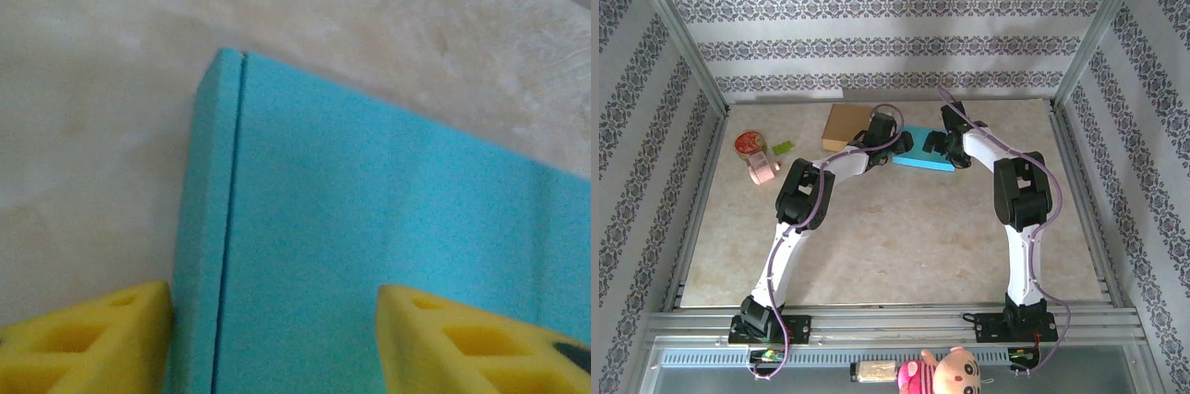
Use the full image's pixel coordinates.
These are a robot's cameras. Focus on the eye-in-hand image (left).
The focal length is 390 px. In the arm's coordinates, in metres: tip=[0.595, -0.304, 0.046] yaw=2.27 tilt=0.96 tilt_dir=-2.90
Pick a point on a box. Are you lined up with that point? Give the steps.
Box: pixel (356, 199)
Going straight down, the gripper lands at: (275, 303)
Error right in the picture ≈ 0.021 m
Error up in the picture ≈ 0.027 m
Picture right, in the arm's axes = (cos(yaw), sin(yaw)) = (cos(2.27), sin(2.27)) = (-0.644, 0.765)
Picture up, in the arm's axes = (-sin(yaw), cos(yaw)) = (-0.765, -0.644)
Move = error right × picture right + error up × picture up = 0.021 × (-0.644, 0.765) + 0.027 × (-0.765, -0.644) = (-0.034, -0.001) m
New position = tip + move = (0.595, -0.304) + (-0.034, -0.001) = (0.561, -0.305) m
Length of the move = √((-0.034)² + (-0.001)²) = 0.034 m
Lined up (within 0.02 m)? 0.034 ≥ 0.02, so no
